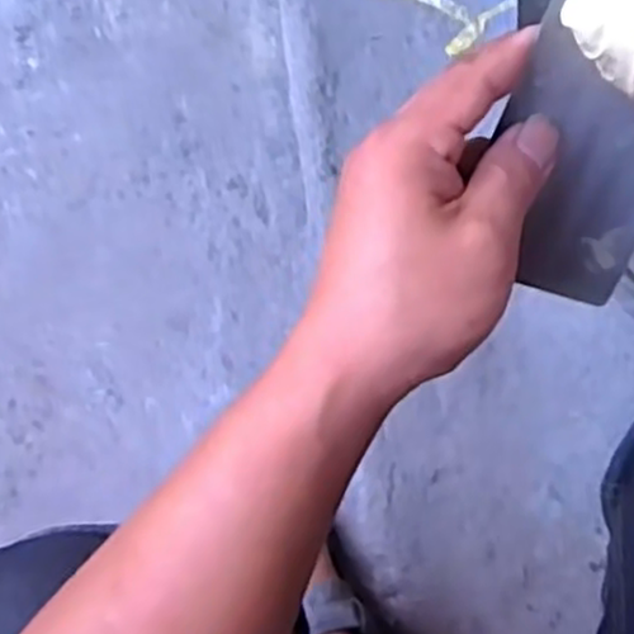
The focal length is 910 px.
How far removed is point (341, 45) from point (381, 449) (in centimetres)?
33.1

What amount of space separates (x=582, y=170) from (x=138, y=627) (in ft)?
0.699

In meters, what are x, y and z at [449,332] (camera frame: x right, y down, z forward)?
(0.042, 0.005, 0.286)

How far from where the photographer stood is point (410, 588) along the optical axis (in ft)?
2.440

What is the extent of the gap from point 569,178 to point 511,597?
0.510 metres

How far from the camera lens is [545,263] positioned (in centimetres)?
34.4

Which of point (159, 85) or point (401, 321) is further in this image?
point (159, 85)

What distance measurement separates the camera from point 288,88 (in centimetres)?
75.1

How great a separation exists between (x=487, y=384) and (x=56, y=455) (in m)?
0.375

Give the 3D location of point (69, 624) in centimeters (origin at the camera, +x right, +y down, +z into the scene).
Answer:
(-7.4, 9.3, 29.1)

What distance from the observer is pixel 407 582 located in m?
0.744

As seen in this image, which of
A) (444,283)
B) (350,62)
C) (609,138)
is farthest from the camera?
(350,62)

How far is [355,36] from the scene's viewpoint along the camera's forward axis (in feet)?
2.413

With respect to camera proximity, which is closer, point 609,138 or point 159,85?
point 609,138

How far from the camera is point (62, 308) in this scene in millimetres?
801

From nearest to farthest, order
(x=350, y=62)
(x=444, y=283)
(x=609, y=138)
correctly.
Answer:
(x=444, y=283) < (x=609, y=138) < (x=350, y=62)

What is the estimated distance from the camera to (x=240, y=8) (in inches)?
29.81

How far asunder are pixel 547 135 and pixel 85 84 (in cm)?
55.7

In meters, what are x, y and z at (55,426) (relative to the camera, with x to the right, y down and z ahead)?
(-0.222, 0.093, 0.817)

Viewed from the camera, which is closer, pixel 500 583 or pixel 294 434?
pixel 294 434

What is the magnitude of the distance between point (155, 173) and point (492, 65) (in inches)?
20.18

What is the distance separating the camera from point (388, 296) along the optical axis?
285 millimetres

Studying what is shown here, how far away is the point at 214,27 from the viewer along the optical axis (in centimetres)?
76.2
